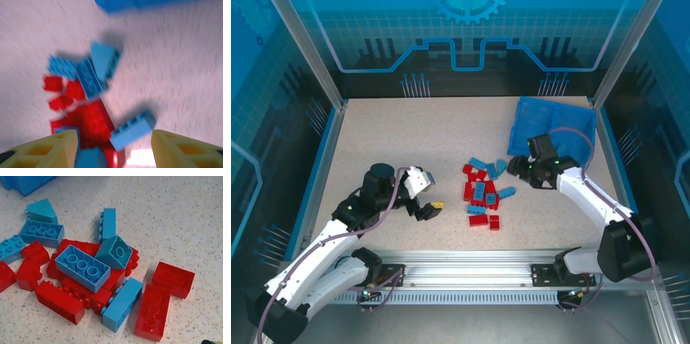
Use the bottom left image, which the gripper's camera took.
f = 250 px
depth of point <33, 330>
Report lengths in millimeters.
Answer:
About 304mm.
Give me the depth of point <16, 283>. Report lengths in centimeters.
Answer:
About 34.4cm.
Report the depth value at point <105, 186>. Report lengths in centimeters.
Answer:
About 47.7cm.
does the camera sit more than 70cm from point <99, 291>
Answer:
Nope.
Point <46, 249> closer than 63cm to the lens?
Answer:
Yep.
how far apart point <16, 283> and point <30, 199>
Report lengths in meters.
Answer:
About 0.184m.
